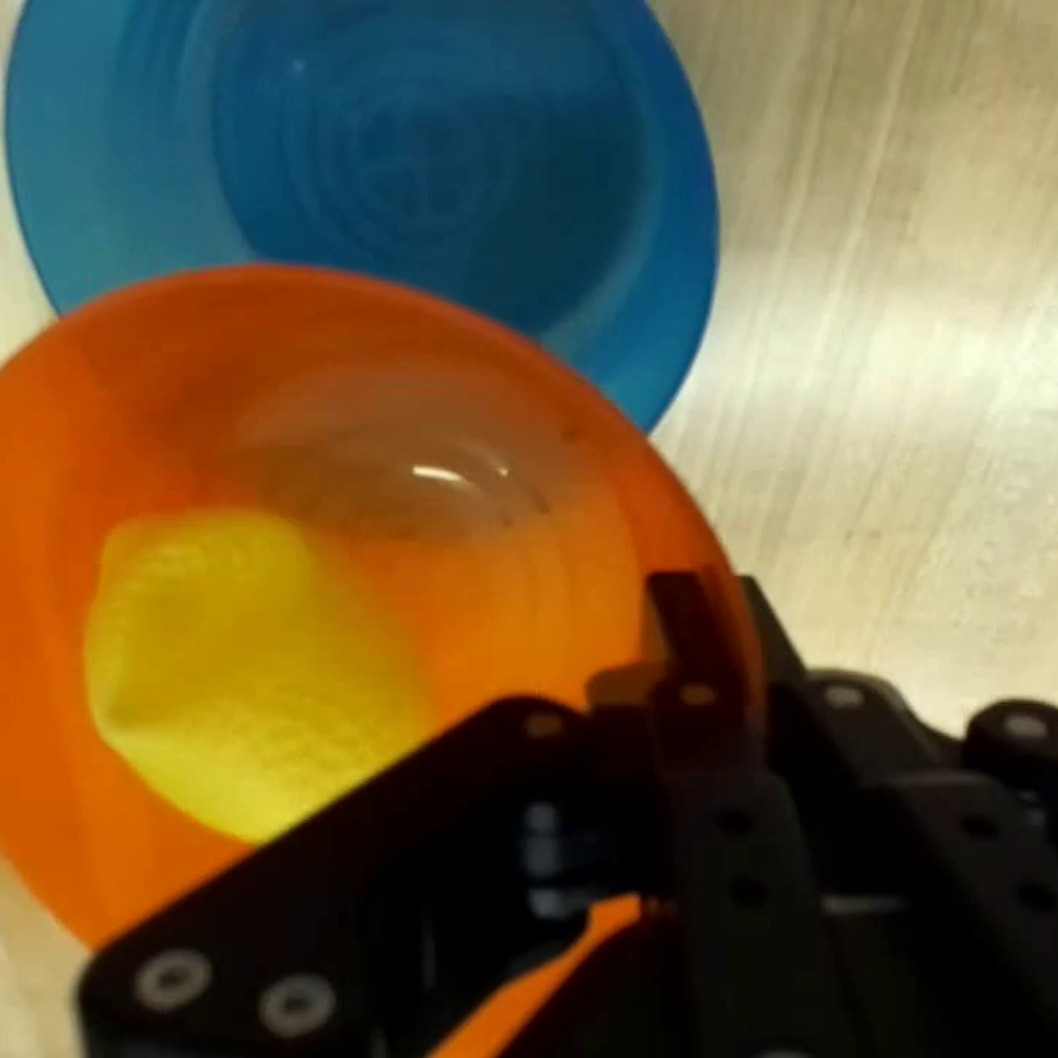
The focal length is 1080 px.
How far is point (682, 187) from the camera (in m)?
0.204
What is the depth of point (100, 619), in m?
0.187
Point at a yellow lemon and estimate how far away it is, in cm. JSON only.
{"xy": [256, 592], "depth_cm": 18.8}
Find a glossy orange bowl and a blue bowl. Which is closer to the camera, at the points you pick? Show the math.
Glossy orange bowl: pixel (301, 523), depth: about 19.2 cm
Blue bowl: pixel (445, 144), depth: about 21.2 cm
Depths: 19.2 < 21.2
Answer: glossy orange bowl
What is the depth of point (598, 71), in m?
0.198
